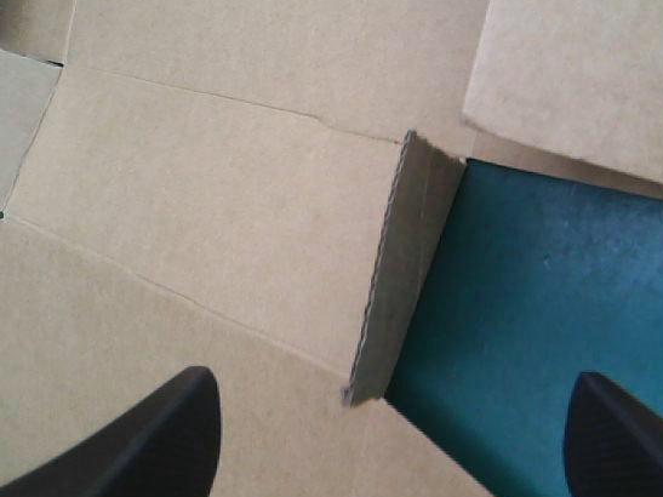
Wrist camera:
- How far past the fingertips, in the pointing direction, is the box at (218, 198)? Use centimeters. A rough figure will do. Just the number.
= 19
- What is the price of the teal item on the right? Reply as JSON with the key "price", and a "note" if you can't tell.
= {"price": null, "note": "The price can't be told from the photo."}
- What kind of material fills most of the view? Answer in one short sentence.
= Most of the view is plain brown cardboard with folds and creases.
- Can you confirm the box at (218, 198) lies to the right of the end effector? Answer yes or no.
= no
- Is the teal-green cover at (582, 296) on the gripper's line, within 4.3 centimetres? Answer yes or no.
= no
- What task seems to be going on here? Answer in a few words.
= Handling cardboard flaps
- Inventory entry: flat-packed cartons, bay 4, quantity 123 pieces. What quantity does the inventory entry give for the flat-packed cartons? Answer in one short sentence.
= The entry gives a quantity of 123 pieces.
